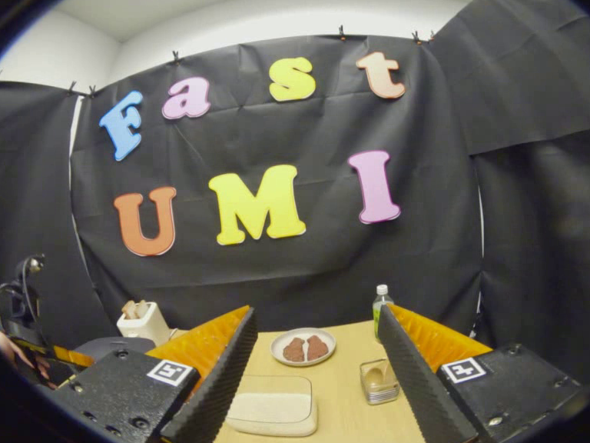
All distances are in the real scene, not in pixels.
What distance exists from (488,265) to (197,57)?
1765 mm

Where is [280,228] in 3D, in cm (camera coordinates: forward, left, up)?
(96.5, 5.9, -2.9)

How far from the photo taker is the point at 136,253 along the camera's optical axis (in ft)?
2.976

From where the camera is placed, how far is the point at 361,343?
0.667 m

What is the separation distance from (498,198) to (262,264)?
1021 mm

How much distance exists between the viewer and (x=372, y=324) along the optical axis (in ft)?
2.497

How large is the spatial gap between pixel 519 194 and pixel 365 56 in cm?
99.4

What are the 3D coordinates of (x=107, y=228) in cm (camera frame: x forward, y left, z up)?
(88.0, 86.3, -4.3)

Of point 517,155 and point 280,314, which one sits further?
point 280,314

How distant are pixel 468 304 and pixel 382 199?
2.406 ft

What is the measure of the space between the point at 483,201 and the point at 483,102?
1.623 feet

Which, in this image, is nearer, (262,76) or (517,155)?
(517,155)

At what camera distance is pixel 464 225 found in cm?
87.4

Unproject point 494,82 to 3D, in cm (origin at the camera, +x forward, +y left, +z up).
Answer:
(56.5, -77.1, 61.8)

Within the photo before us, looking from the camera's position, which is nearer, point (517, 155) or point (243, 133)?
point (517, 155)

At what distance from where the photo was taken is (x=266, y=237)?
0.968m

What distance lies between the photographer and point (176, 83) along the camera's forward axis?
87.4cm

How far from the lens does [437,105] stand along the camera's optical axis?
34.72 inches

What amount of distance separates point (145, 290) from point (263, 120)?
980mm

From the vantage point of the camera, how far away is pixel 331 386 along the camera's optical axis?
49.2 cm

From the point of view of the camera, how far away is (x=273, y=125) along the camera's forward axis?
933mm
